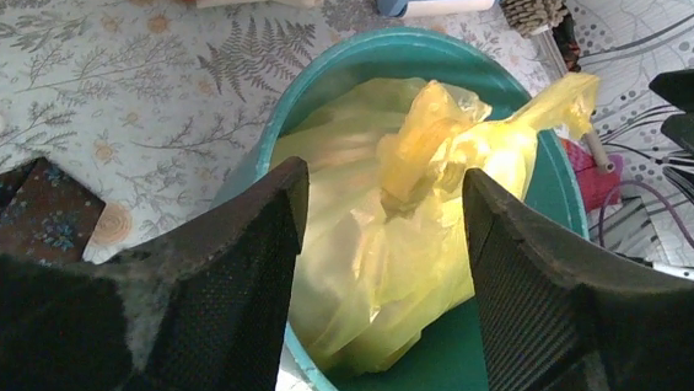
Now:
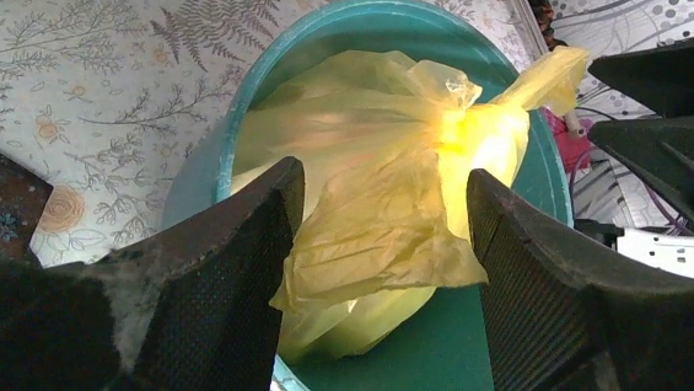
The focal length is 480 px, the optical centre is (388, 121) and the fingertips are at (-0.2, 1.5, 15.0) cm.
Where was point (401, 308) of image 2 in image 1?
[420, 320]
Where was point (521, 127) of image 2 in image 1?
[529, 143]
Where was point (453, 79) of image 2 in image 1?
[466, 99]
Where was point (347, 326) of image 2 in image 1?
[369, 337]
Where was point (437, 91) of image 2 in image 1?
[450, 110]
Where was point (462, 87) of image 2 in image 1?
[474, 107]
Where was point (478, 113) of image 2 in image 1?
[488, 130]
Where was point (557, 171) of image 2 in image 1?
[573, 195]
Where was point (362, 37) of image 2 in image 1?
[387, 66]
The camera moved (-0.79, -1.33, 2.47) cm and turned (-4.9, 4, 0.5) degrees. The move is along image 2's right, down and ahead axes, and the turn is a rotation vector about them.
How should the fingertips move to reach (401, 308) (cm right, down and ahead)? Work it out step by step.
In image 1: (420, 320)
Lens distortion: small
Without the rotation = (420, 320) rotated by (4.9, -4, -0.5) degrees = (387, 273)
Shift in y = 273 - 308 = -35 px
Pixels from centre = 273 - 121 = 152 px
Depth = (focal length * move down - pixels from centre * move ahead) / shift = (480 * (-1.33) - 152 * 2.47) / (-35) = (-638.4 - 375.44) / (-35) = -1013.84 / (-35) = 29.0 cm
Right of the camera = (x - centre x) * depth / focal length = (401 - 388) * 29.0 / 480 = 0.8 cm
Down from the camera = (y - centre y) * depth / focal length = (308 - 121) * 29.0 / 480 = 11.3 cm
From the fingertips = (right, down, depth) - fingertips = (0.8, 11.3, 29.0) - (-0.2, 1.5, 15.0) = (1.0, 9.8, 14.0) cm
Is that point where the fingertips would close? no
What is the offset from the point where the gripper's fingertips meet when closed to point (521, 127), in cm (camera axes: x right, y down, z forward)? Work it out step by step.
In image 1: (529, 143)
Lens distortion: small
Without the rotation = (529, 143) rotated by (4.9, -4, -0.5) degrees = (493, 101)
Shift in x = 493 - 521 = -28 px
Pixels from centre = 493 - 388 = 105 px
Depth = (focal length * move right - pixels from centre * move ahead) / shift = (480 * (-0.79) - 105 * 2.47) / (-28) = (-379.2 - 259.35) / (-28) = -638.55 / (-28) = 22.8 cm
Right of the camera = (x - centre x) * depth / focal length = (521 - 388) * 22.8 / 480 = 6.3 cm
Down from the camera = (y - centre y) * depth / focal length = (127 - 121) * 22.8 / 480 = 0.3 cm
From the fingertips = (right, down, depth) - fingertips = (6.3, 0.3, 22.8) - (-0.2, 1.5, 15.0) = (6.5, -1.2, 7.8) cm
Is that point where the fingertips would close? no
